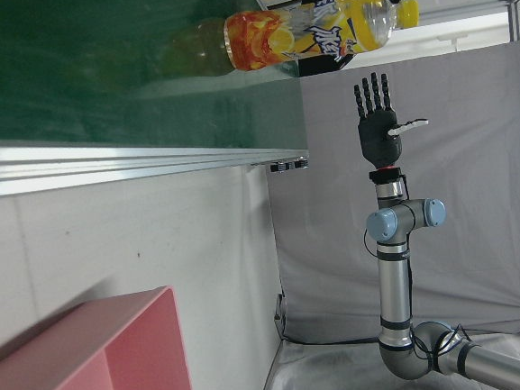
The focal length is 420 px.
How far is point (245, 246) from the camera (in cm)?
118.1
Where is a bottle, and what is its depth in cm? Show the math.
Position in the image: (353, 23)
Opposite edges: (317, 2), (326, 53)
Size in pixels = sqrt((326 - 317)**2 + (53 - 2)**2) = 52 px
Real size ~ 5.7 cm
Distance from the camera = focal length * real size / size in pixels = 420 * 5.7 / 52 = 46.0 cm
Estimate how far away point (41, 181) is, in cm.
17.4
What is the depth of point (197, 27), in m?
0.39
